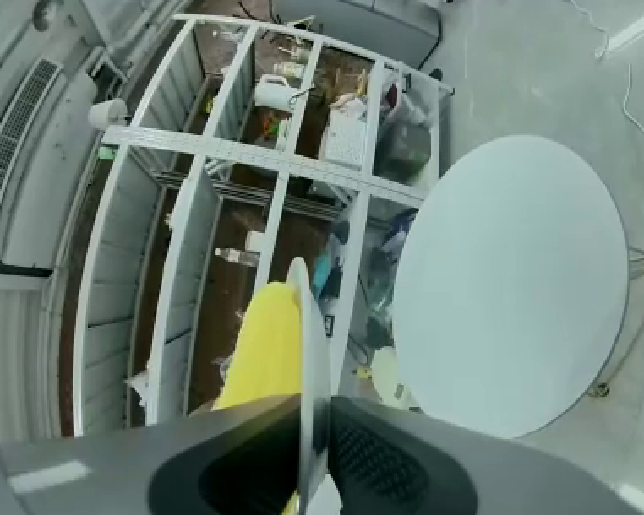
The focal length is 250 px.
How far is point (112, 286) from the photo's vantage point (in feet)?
3.78

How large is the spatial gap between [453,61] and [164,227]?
2.39 meters

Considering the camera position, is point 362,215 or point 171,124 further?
point 171,124

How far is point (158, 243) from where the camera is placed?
1.56m

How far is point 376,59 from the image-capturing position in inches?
55.05

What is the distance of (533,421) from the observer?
0.650 ft

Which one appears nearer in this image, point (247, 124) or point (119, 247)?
point (119, 247)

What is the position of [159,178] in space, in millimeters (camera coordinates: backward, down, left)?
(-1560, -562, 1117)

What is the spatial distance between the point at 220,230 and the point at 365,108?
1207 mm

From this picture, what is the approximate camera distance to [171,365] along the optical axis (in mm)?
1151

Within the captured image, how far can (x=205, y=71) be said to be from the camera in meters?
1.77

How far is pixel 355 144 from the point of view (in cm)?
129.7

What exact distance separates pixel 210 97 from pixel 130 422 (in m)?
2.52

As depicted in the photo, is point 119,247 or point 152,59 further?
point 152,59

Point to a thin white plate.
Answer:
(313, 336)

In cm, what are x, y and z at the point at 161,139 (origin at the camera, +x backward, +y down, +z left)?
(-107.2, -58.8, 77.9)

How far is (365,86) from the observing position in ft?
4.89

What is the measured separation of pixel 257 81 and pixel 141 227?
1.41 meters
